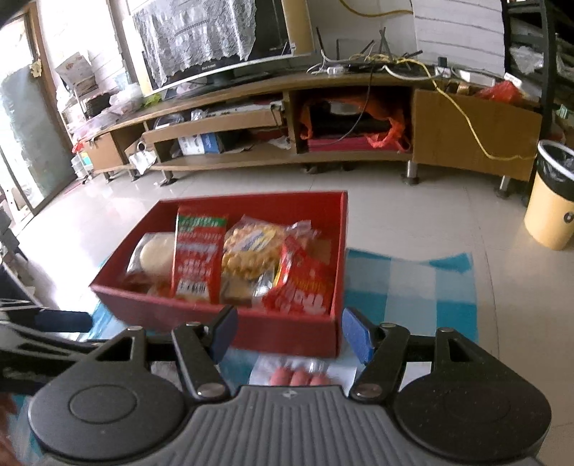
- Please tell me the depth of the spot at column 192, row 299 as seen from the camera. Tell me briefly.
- 10.5 in from the camera.
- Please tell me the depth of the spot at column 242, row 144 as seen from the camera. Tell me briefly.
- 42.1 in from the camera.
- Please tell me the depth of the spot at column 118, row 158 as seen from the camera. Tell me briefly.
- 50.9 in from the camera.
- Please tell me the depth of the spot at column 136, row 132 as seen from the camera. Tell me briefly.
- 51.4 in from the camera.
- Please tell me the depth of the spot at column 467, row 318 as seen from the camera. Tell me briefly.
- 9.1 in from the camera.
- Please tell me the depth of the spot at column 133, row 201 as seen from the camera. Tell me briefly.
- 48.4 in from the camera.
